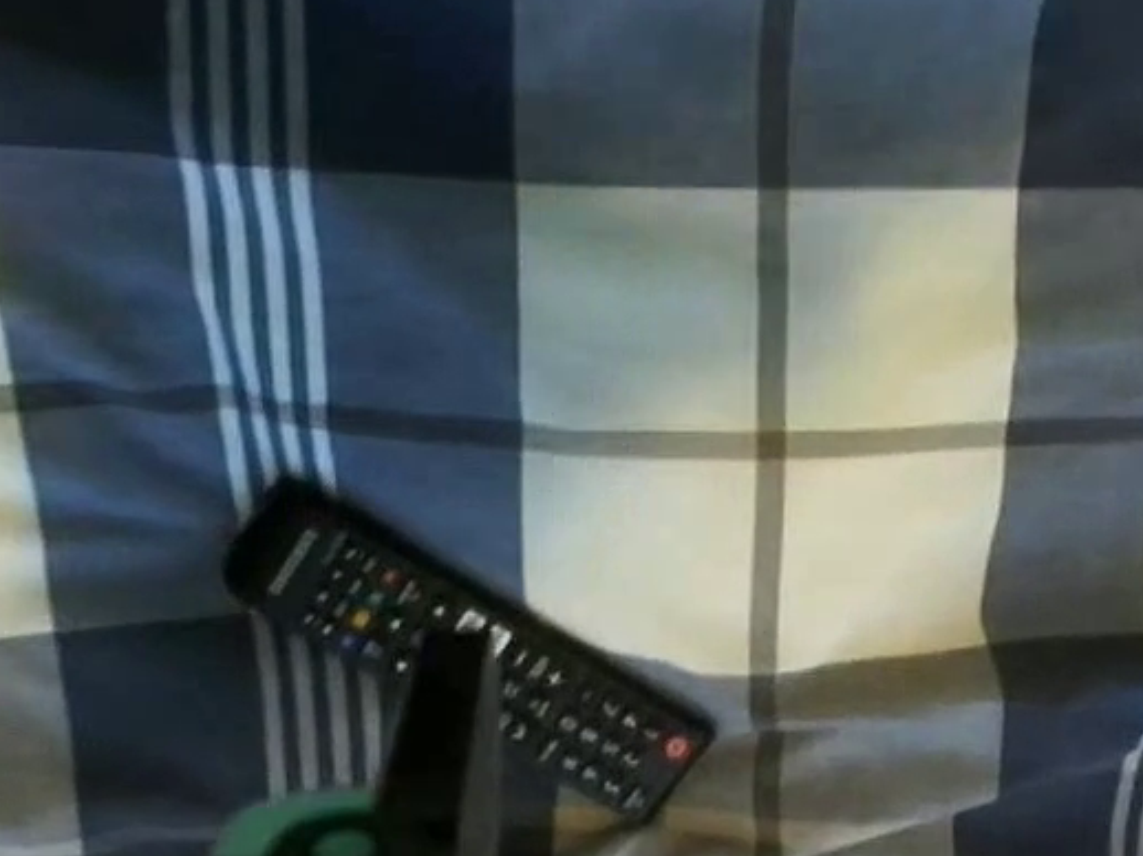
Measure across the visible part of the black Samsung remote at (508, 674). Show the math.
Real size ≈ 16.8 cm
Endpoints: (245, 526), (683, 772)
Size in the image = sqrt((683 - 245)^2 + (772 - 526)^2) = 502 px
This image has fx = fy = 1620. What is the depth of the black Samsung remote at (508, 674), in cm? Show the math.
Depth = focal length * real size / size in the image = 1620 * 16.8 / 502 = 54.2 cm
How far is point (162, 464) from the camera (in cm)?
51.3
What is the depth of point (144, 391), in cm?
50.2
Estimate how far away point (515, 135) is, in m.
0.480
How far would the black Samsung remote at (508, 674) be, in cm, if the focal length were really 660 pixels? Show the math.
Depth = focal length * real size / size in the image = 660 * 16.8 / 502 = 22.1 cm
